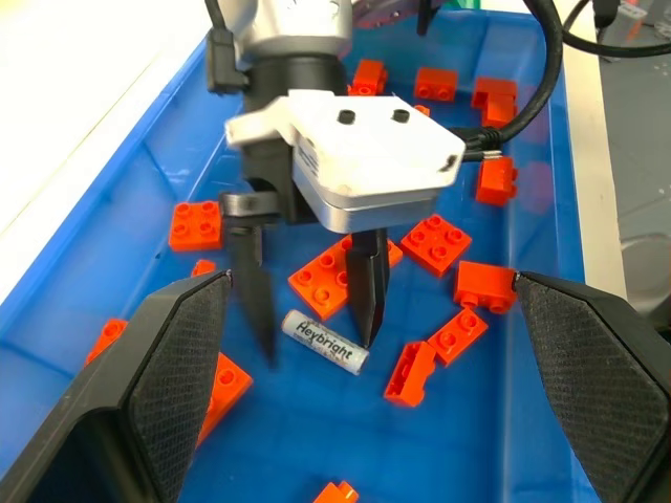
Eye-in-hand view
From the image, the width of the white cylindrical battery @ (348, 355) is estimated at 13 mm.
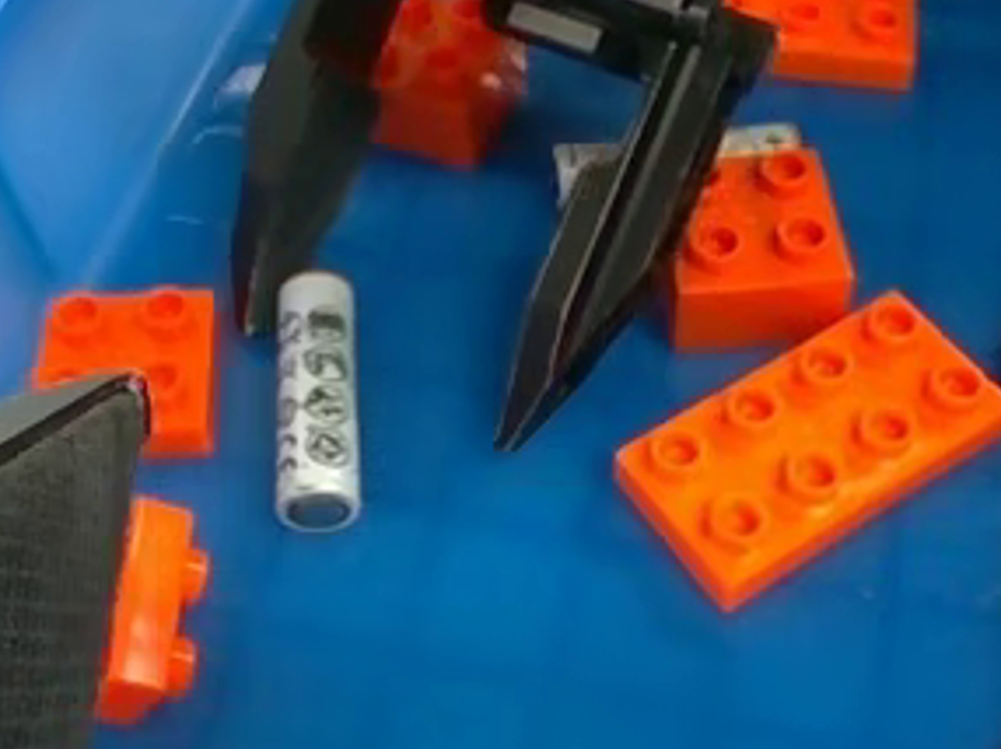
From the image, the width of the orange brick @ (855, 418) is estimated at 30 mm.
